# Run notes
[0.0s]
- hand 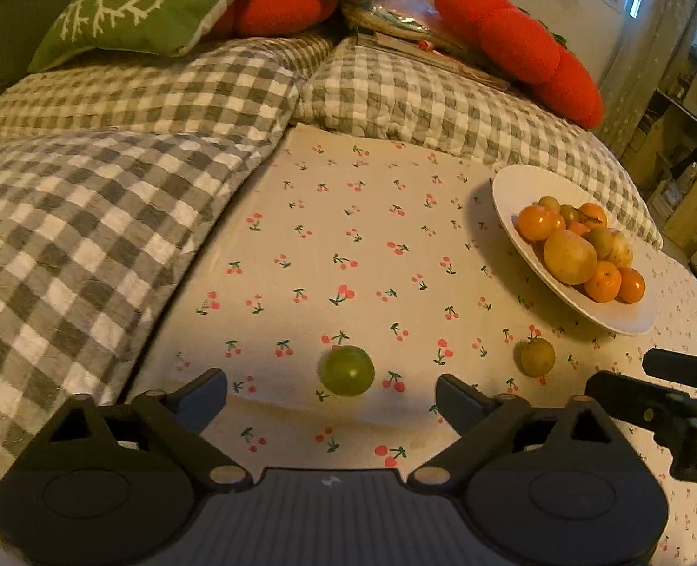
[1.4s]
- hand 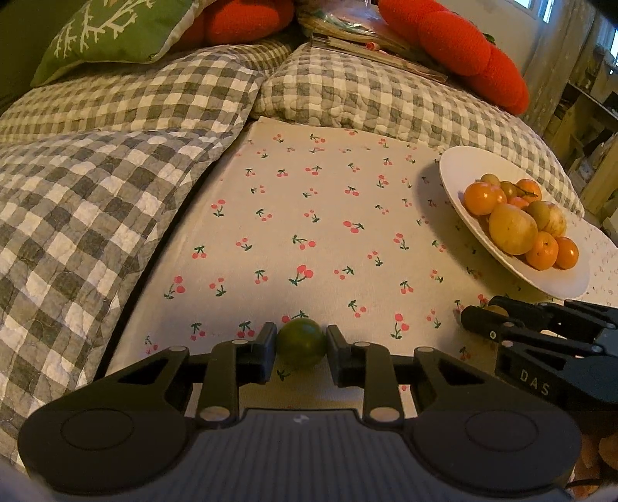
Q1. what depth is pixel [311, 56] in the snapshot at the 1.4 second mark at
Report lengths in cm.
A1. ~34.2 cm

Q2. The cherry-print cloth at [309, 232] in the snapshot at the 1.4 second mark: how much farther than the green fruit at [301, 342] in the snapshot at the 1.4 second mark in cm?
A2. ~8.2 cm

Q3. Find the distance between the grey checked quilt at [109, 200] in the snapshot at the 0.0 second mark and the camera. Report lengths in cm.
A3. ~17.2 cm

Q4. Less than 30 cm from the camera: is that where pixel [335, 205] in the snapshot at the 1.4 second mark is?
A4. Yes

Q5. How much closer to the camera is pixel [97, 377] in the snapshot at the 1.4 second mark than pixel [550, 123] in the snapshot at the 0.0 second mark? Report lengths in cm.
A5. 26.1 cm

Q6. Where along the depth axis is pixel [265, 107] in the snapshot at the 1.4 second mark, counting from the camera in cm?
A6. ~31.0 cm

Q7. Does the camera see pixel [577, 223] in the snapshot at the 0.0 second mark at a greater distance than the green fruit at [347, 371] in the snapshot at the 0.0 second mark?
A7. Yes

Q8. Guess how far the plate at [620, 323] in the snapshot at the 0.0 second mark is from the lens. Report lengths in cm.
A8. ~22.1 cm

